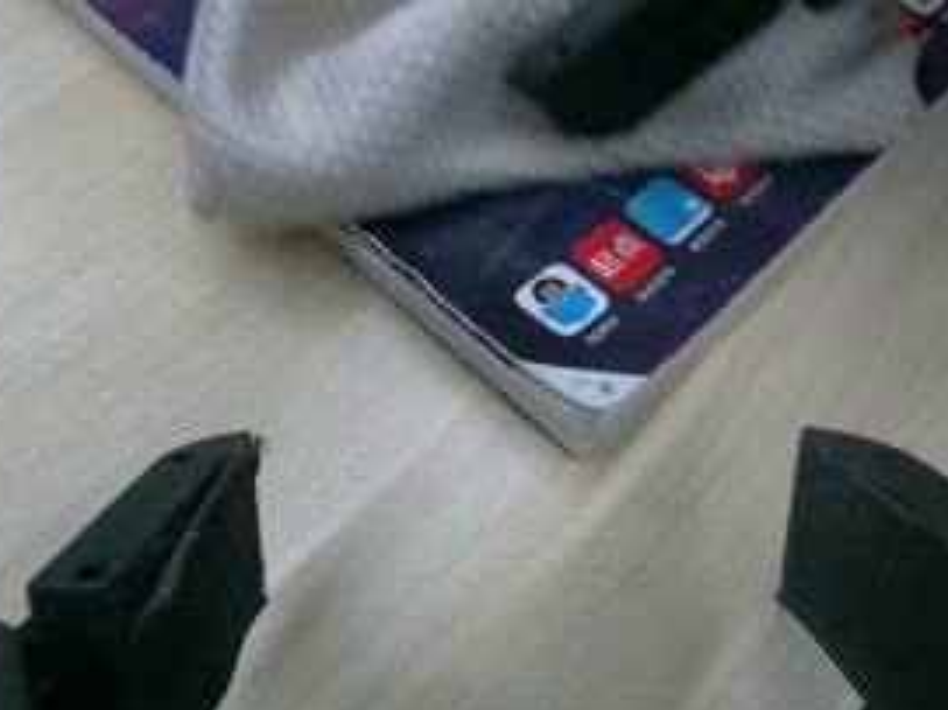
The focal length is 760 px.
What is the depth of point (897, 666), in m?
0.07
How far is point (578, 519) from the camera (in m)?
0.12
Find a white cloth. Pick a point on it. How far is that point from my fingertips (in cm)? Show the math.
Where the fingertips would meet: at (530, 470), depth ≈ 11.4 cm
White cloth: at (358, 117), depth ≈ 12.4 cm
Ahead = object depth - fingertip depth = 12.4 - 11.4 = 1.0 cm
Right of the fingertips ≈ -2.7 cm
Down from the fingertips ≈ -5.7 cm
Total distance = √(ahead² + right² + down²) = √(1.0² + (-2.7)² + (-5.7)²) = 6.4 cm
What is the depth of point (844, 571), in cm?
8.1
